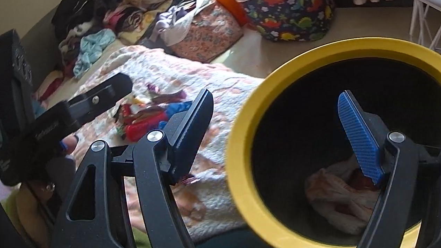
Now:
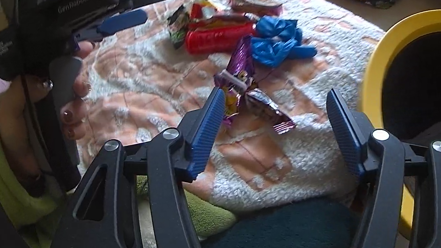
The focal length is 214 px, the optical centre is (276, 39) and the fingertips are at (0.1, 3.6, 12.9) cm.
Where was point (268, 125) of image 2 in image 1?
[182, 182]
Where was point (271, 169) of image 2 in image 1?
[193, 211]
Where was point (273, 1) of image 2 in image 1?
[184, 84]
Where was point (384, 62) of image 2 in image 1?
[247, 120]
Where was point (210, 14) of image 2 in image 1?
[136, 110]
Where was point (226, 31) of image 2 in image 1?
[149, 121]
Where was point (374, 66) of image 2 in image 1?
[238, 126]
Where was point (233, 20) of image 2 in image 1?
[153, 110]
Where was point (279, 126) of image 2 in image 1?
[185, 181]
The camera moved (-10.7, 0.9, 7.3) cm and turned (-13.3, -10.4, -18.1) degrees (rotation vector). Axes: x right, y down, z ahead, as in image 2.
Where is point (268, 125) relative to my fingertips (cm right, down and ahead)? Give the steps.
Match in image 1: (182, 182)
Lens distortion: too large to triangulate
Depth ≈ 18.4 cm
Right of the camera ≈ -0.7 cm
Down from the camera ≈ 7.8 cm
From the fingertips = (right, down, depth) - fingertips = (-0.7, 7.8, 18.4) - (0.1, 3.6, 12.9) = (-0.8, 4.2, 5.5) cm
If I closed now, would that point be between the fingertips? no
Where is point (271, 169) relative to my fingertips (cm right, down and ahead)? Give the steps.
Match in image 1: (193, 211)
Lens distortion: too large to triangulate
Depth ≈ 15.9 cm
Right of the camera ≈ -0.4 cm
Down from the camera ≈ 11.1 cm
From the fingertips = (right, down, depth) - fingertips = (-0.4, 11.1, 15.9) - (0.1, 3.6, 12.9) = (-0.5, 7.5, 3.0) cm
If I closed now, would that point be between the fingertips? no
